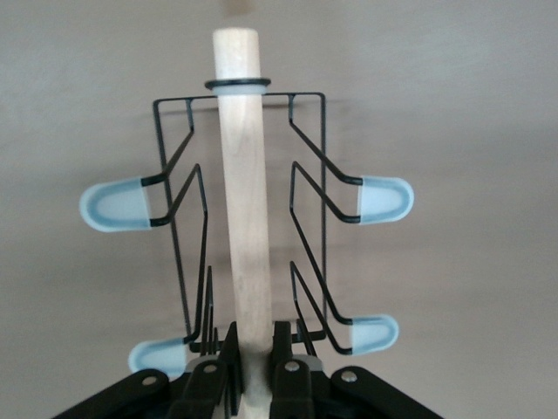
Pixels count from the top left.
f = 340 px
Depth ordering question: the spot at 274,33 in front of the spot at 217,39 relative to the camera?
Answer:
no
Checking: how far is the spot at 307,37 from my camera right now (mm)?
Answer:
291 mm
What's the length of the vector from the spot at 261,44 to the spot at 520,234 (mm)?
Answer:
323 mm
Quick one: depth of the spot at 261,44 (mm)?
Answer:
292 mm
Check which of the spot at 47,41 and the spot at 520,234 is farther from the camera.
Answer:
the spot at 520,234
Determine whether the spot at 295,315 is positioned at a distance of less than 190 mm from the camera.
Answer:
no
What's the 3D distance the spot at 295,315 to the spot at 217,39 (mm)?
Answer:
313 mm
